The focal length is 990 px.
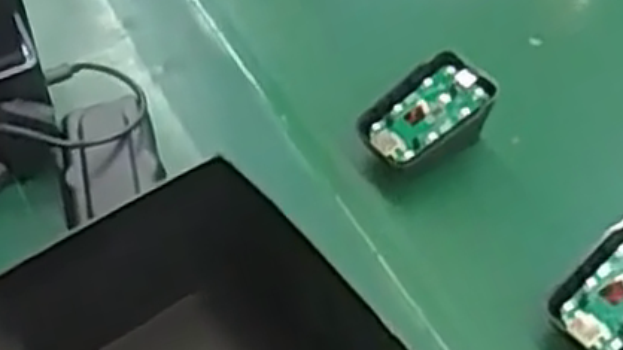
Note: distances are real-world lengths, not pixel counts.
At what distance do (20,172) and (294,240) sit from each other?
172mm

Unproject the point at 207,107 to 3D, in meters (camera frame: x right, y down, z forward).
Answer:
(-0.059, -0.038, 0.564)

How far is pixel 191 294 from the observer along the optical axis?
469mm

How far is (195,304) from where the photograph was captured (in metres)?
0.467

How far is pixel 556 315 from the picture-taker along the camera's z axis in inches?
18.22

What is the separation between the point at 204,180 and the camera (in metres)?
0.420

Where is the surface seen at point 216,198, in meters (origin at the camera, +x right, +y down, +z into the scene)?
(-0.041, 0.010, 0.428)

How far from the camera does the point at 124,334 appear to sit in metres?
0.458

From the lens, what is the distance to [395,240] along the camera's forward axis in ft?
1.681

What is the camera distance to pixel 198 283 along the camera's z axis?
0.469 meters

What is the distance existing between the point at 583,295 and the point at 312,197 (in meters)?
0.136

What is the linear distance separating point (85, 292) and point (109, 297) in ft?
0.052

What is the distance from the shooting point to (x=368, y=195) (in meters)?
0.536

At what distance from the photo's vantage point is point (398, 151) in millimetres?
523

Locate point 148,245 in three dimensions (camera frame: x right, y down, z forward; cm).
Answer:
(-7.1, 3.1, 42.8)

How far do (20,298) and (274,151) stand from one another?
0.587 ft
